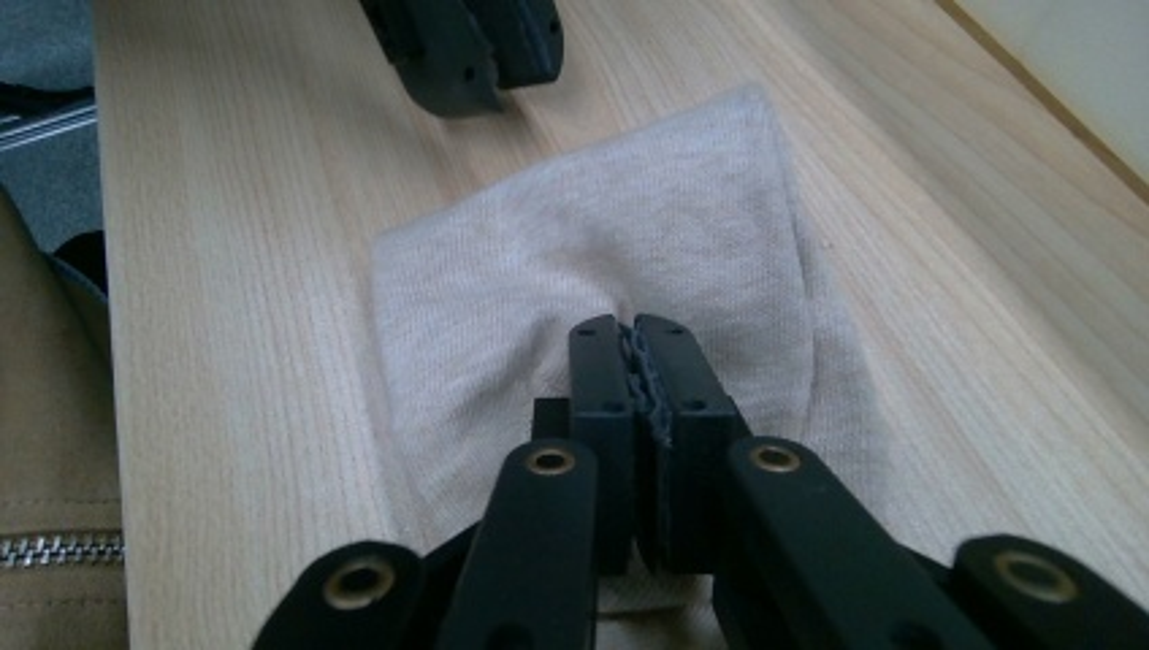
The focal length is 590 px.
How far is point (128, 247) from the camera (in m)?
0.146
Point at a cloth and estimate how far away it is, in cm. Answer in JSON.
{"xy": [605, 212], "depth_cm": 10.3}
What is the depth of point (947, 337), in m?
0.124
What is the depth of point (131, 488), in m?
0.118
